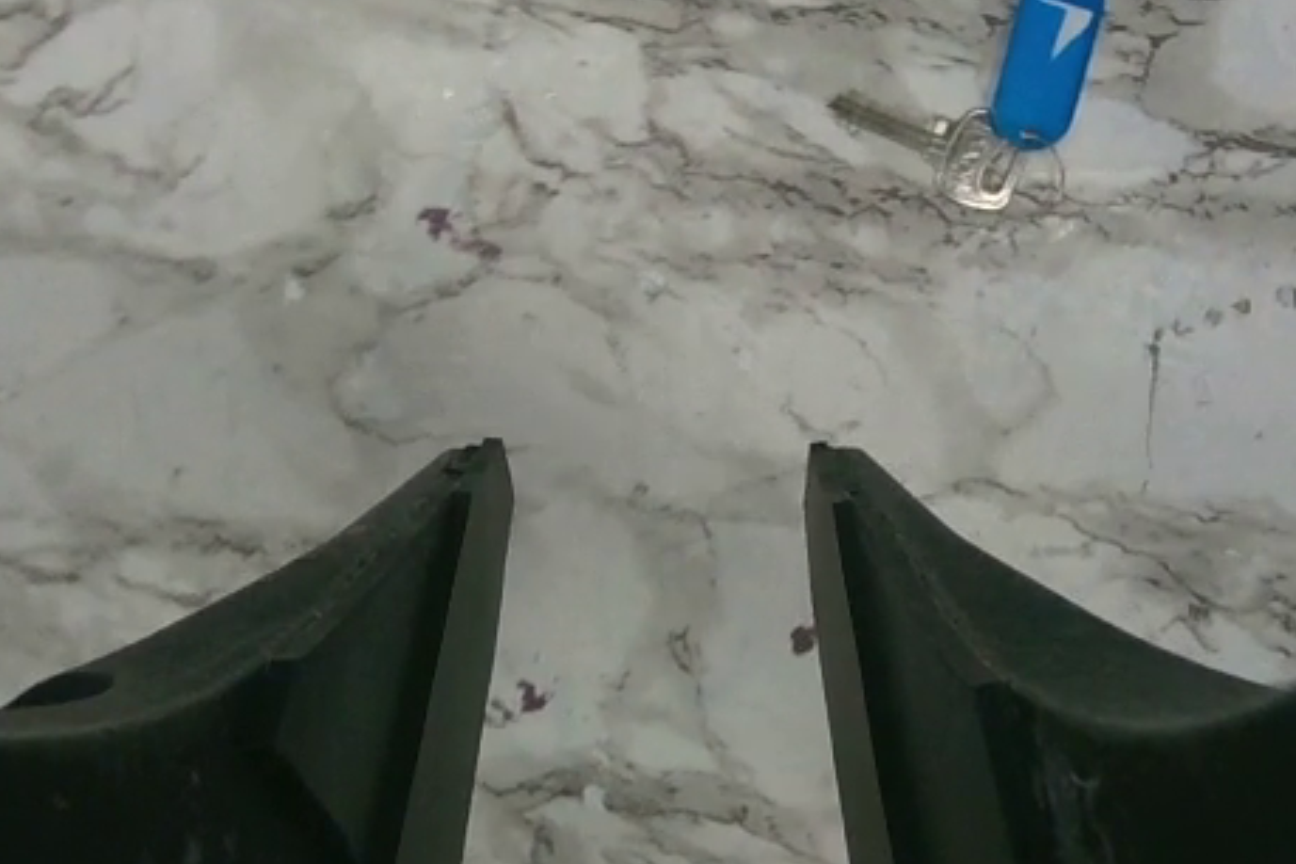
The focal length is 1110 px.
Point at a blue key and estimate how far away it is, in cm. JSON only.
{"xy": [1060, 12], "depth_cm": 27.8}
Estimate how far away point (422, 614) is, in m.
0.10
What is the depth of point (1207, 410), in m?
0.29
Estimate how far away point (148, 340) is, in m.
0.31
